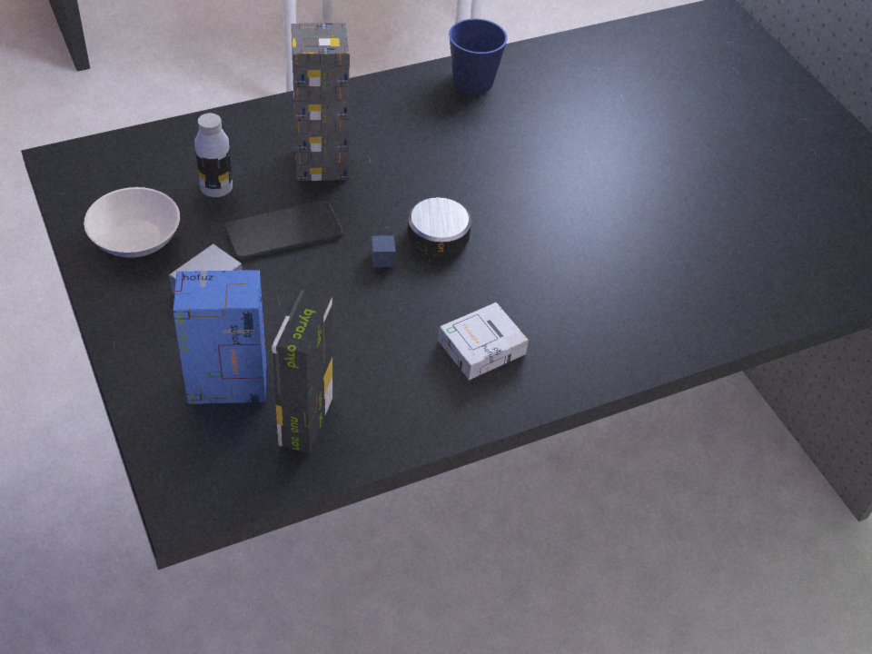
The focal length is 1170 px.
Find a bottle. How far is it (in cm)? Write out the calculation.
Position in the image: (213, 157)
Edge pixels: (196, 157), (229, 153)
Span in pixels = sqrt((229 - 196)^2 + (157 - 153)^2) = 33 px
Actual span ≈ 4.5 cm
Distance = focal length * actual span / span in pixels = 1170 * 4.5 / 33 = 159.5 cm
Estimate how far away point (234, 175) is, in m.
1.654
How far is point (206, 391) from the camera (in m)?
1.374
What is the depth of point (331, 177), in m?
1.656
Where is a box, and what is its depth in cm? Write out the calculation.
Position in the image: (221, 335)
Edge pixels: (177, 337), (263, 335)
Span in pixels = sqrt((263 - 177)^2 + (337 - 335)^2) = 86 px
Actual span ≈ 9.5 cm
Distance = focal length * actual span / span in pixels = 1170 * 9.5 / 86 = 129.2 cm
